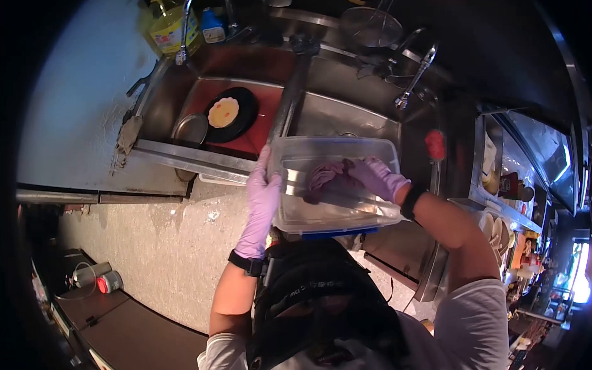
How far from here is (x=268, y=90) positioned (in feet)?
2.473

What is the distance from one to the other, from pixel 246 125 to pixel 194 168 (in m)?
0.311

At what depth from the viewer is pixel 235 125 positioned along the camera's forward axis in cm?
71.2

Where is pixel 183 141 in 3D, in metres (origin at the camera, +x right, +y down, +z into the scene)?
(-0.490, -0.188, 0.720)

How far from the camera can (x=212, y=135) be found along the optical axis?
728 millimetres

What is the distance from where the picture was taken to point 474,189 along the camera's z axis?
0.418 m

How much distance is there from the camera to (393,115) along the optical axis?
2.545ft

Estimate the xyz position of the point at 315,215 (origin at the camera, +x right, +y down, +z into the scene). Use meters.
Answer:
(0.108, 0.174, 1.080)

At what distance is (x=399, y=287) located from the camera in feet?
3.996

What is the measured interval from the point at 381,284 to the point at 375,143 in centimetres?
124.3

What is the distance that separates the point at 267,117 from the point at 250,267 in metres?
0.601

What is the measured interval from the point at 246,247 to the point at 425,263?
59.8cm

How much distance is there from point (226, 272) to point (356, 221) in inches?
29.95

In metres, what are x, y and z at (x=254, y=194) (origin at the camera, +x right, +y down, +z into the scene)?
(-0.079, 0.017, 0.366)

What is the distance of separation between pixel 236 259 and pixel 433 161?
0.664m

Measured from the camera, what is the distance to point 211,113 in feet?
2.377

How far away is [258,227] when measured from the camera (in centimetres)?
35.0

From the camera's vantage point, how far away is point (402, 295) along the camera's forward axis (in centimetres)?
119.1

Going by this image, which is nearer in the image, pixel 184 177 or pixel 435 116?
pixel 435 116
